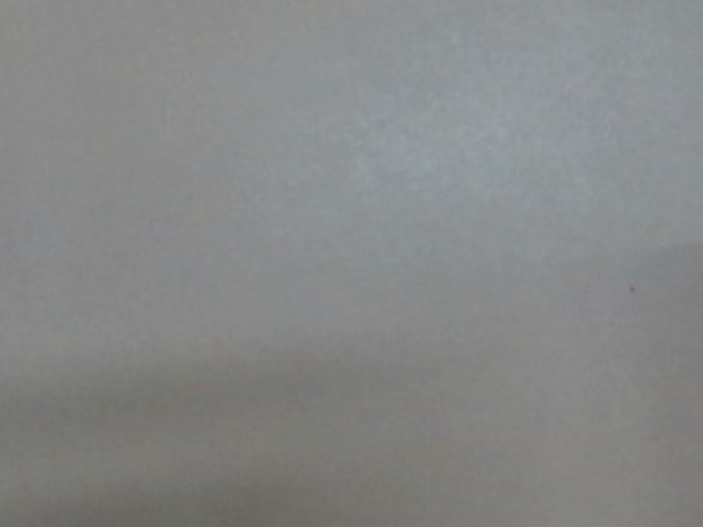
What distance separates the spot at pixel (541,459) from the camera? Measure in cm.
60.5

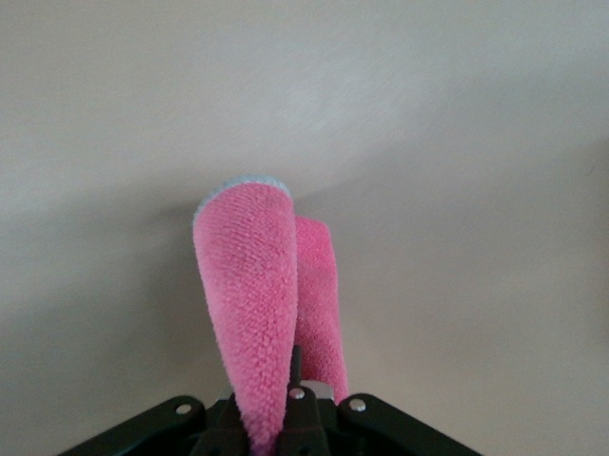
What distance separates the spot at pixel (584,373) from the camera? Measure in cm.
32.3

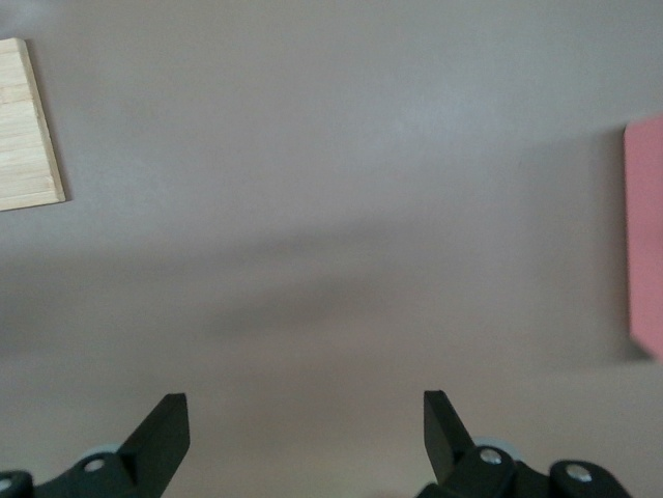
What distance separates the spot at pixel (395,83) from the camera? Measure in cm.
53.7

